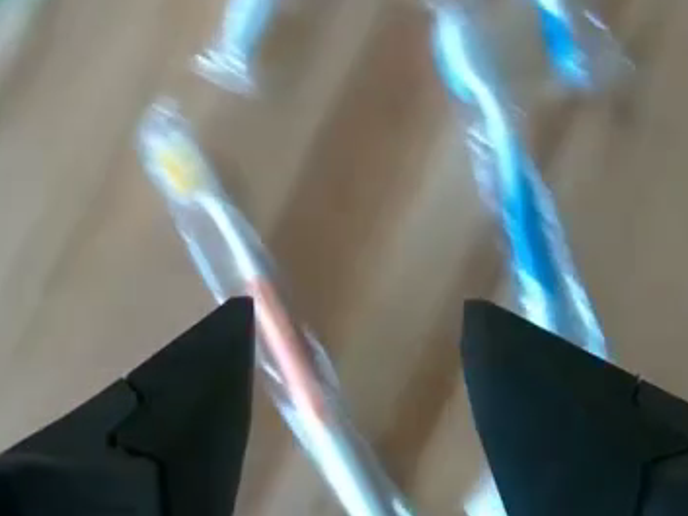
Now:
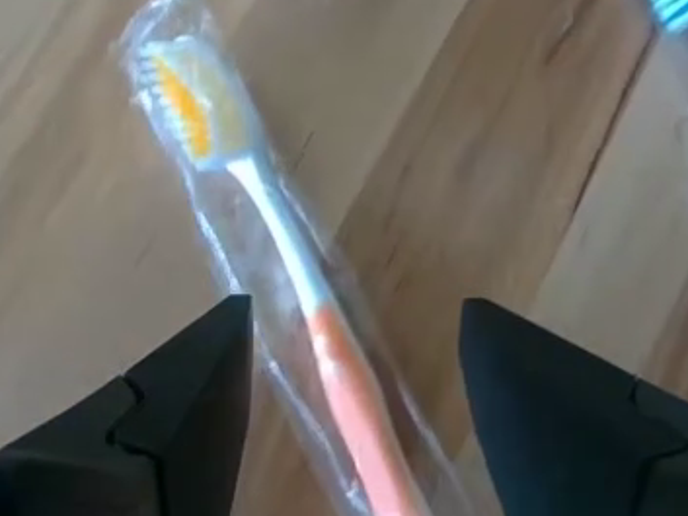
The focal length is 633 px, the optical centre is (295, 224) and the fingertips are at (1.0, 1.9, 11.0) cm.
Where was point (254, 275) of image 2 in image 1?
[218, 265]
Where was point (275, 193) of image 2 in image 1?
[227, 216]
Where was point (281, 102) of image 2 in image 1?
[231, 161]
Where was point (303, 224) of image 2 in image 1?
[244, 234]
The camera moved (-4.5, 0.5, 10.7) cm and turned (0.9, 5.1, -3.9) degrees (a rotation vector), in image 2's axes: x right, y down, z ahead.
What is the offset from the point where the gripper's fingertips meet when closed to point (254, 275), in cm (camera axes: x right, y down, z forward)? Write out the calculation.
In image 1: (218, 265)
Lens distortion: small
With the camera's turn undone = (218, 265) rotated by (-0.9, -5.1, 3.9) degrees = (157, 268)
Shift in x = 157 - 254 = -97 px
Pixels from centre = 157 - 295 = -138 px
Depth = (focal length · move right - pixels from centre · move ahead) / shift = (633 · (-4.5) - (-138) · 10.7) / (-97) = (-2848.5 - (-1476.6)) / (-97) = -1371.9 / (-97) = 14.1 cm
Right of the camera = (x - centre x) · depth / focal length = (254 - 295) · 14.1 / 633 = -0.9 cm
Down from the camera = (y - centre y) · depth / focal length = (275 - 224) · 14.1 / 633 = 1.1 cm
Offset = (right, down, depth) - fingertips = (-0.9, 1.1, 14.1) - (1.0, 1.9, 11.0) = (-1.9, -0.8, 3.1) cm
Between the fingers? no
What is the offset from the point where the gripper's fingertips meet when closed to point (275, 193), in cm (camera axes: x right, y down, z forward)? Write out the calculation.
In image 1: (227, 216)
Lens distortion: small
With the camera's turn undone = (227, 216) rotated by (-0.9, -5.1, 3.9) degrees = (170, 219)
Shift in x = 170 - 275 = -105 px
Pixels from centre = 170 - 295 = -125 px
Depth = (focal length · move right - pixels from centre · move ahead) / shift = (633 · (-4.5) - (-125) · 10.7) / (-105) = (-2848.5 - (-1337.5)) / (-105) = -1511 / (-105) = 14.4 cm
Right of the camera = (x - centre x) · depth / focal length = (275 - 295) · 14.4 / 633 = -0.5 cm
Down from the camera = (y - centre y) · depth / focal length = (193 - 224) · 14.4 / 633 = -0.7 cm
Offset = (right, down, depth) - fingertips = (-0.5, -0.7, 14.4) - (1.0, 1.9, 11.0) = (-1.5, -2.6, 3.4) cm
Between the fingers? no
